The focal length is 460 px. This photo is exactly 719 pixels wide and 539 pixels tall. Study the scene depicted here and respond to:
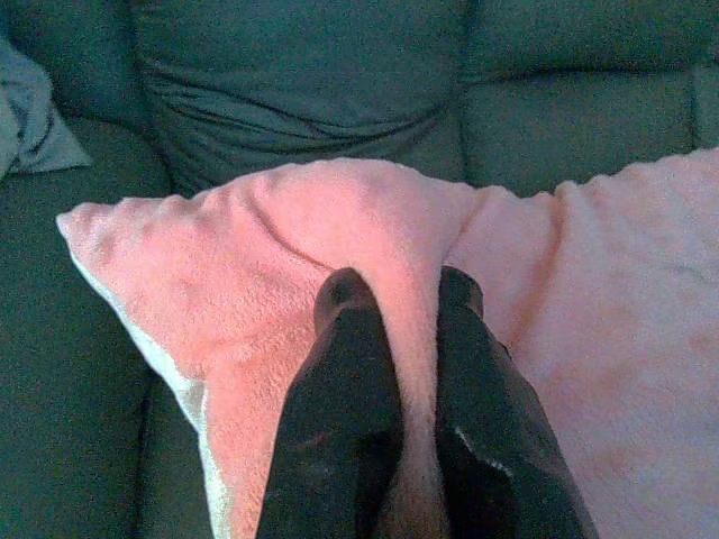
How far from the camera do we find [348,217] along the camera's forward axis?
0.111 meters

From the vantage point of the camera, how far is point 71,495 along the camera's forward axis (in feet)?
0.977

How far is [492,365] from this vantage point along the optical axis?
0.064 meters

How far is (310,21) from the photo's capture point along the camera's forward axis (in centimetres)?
58.2

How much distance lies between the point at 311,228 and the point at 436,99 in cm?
66.2

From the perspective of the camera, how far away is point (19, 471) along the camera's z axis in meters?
0.287

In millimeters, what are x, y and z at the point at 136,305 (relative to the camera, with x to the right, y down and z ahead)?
(-68, 10, 137)

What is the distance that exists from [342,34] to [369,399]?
63.6 cm

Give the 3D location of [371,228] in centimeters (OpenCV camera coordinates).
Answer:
(0.2, -1.0, 10.0)

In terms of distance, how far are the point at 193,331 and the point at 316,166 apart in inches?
2.37

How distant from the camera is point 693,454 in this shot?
89mm

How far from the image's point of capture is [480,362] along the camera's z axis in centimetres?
6.4

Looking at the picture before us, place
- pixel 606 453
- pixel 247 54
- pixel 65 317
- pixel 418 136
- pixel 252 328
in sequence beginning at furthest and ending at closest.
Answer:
pixel 418 136, pixel 247 54, pixel 65 317, pixel 252 328, pixel 606 453

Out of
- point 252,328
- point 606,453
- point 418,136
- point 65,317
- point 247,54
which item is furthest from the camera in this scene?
point 418,136

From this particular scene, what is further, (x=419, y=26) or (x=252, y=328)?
(x=419, y=26)

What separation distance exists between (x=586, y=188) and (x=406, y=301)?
13.8cm

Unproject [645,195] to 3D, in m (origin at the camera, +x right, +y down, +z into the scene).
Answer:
(0.107, -0.029, 0.172)

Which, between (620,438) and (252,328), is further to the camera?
(252,328)

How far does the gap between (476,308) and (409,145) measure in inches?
26.64

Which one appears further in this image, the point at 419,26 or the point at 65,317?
the point at 419,26

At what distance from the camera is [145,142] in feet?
2.095

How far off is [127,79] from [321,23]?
0.274 metres

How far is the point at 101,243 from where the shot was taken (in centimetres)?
15.0
